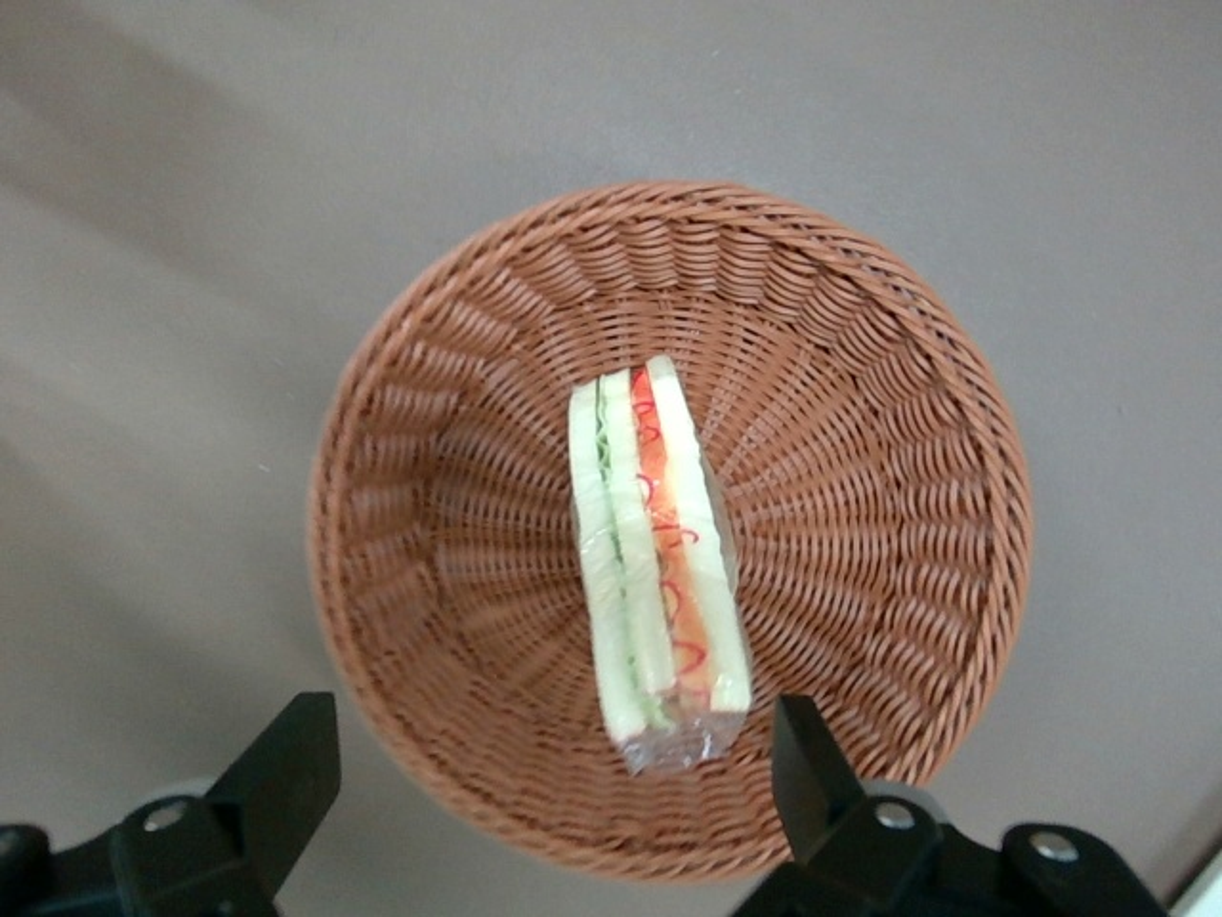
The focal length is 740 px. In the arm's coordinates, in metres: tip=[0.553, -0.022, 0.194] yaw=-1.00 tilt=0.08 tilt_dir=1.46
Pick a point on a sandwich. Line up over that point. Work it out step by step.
Sandwich: at (655, 554)
Spot straight below the gripper: (596, 590)
Error right in the image ≈ 0.020 m
Error up in the image ≈ 0.011 m
Image right, in the arm's axes = (cos(yaw), sin(yaw)) = (cos(-1.00), sin(-1.00)) = (0.540, -0.841)
Image up, in the arm's axes = (-sin(yaw), cos(yaw)) = (0.841, 0.540)
Move = error right × image right + error up × image up = 0.020 × (0.540, -0.841) + 0.011 × (0.841, 0.540) = (0.020, -0.011) m
Goal = tip + move = (0.553, -0.022) + (0.020, -0.011) = (0.573, -0.033) m
Distance to move = √(0.020² + (-0.011)²) = 0.023 m
Lined up already (within 0.02 m)? 0.023 ≥ 0.02, so no
